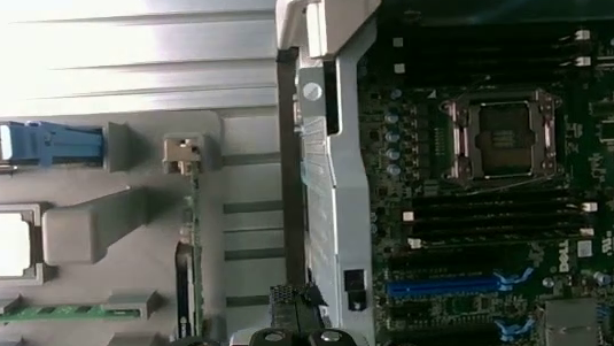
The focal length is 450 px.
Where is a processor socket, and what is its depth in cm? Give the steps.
Pixel: (502, 131)
Opposite edges: (452, 138), (554, 134)
Size in pixels = √((554 - 452)² + (138 - 134)²) = 102 px
Actual size ≈ 8.5 cm
Distance from the camera = focal length × actual size / size in pixels = 450 × 8.5 / 102 = 37.5 cm
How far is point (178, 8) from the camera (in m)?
0.371
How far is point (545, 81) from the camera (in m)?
0.362
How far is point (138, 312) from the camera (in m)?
0.350
